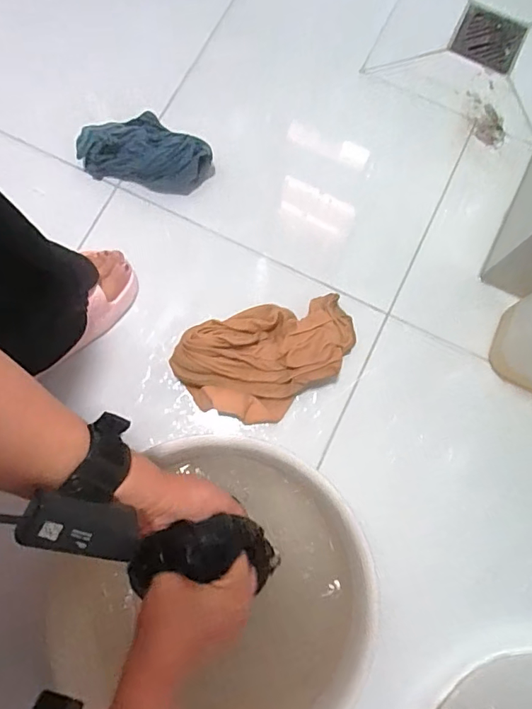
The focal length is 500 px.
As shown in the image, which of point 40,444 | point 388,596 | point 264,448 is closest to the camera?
point 40,444

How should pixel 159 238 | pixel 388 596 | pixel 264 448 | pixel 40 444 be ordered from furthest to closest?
pixel 159 238 → pixel 388 596 → pixel 264 448 → pixel 40 444

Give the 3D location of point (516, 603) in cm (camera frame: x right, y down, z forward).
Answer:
(29.3, 29.1, 57.8)

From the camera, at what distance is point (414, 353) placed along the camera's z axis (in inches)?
24.99

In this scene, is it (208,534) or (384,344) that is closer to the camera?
(208,534)

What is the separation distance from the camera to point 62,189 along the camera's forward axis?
26.46 inches

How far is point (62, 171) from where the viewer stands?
26.44 inches

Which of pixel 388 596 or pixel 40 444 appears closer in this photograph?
pixel 40 444

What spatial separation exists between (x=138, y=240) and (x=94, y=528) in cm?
45.8

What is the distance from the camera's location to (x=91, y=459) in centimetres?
34.1

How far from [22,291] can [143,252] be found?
23.9 centimetres

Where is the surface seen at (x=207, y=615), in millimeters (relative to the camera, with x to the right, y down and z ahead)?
(-41, 184, 350)

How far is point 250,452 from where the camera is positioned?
504 millimetres

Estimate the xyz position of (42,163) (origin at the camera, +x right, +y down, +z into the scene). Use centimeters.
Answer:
(-30.1, -25.8, 67.0)

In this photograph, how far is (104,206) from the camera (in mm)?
676

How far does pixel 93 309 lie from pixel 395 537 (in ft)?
1.54

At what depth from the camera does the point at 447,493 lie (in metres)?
0.62

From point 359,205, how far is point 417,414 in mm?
295

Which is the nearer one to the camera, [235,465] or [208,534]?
[208,534]

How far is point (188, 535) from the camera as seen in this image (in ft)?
1.23

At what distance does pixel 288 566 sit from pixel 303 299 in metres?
0.32

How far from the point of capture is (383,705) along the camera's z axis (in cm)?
56.5

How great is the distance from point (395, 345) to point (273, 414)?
18.3 centimetres
